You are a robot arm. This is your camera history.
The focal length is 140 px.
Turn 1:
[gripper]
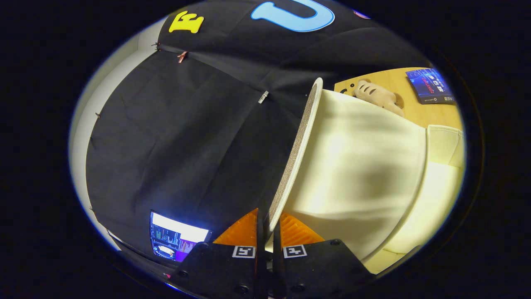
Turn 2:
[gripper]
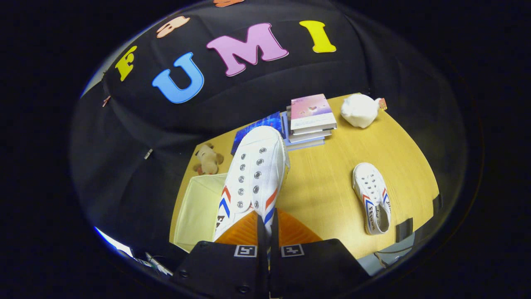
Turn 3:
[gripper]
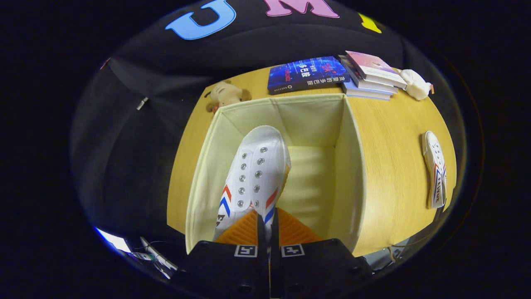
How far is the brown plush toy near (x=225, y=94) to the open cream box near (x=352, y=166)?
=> About 17.4 inches, straight-line.
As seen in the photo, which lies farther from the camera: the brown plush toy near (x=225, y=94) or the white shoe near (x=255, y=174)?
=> I think the brown plush toy.
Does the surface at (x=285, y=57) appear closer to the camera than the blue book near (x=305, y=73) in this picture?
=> nope
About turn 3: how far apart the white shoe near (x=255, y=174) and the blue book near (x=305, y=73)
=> I'd say 15.5 inches.
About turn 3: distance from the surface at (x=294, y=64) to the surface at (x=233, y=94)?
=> Close to 10.6 inches.
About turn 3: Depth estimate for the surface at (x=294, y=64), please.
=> That's 15.7 inches.
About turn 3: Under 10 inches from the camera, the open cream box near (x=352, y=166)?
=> yep
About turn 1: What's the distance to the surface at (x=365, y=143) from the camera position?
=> I'd say 6.0 inches.
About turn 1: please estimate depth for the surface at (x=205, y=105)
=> Maybe 26.4 inches.
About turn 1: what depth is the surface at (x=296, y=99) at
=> About 32.7 inches.
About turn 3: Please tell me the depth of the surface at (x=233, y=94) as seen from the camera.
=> The camera is 16.2 inches from the surface at (x=233, y=94).
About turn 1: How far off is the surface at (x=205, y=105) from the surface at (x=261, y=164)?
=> Best guess: 20.3 inches.
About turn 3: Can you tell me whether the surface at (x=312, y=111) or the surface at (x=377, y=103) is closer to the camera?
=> The closer one is the surface at (x=312, y=111).
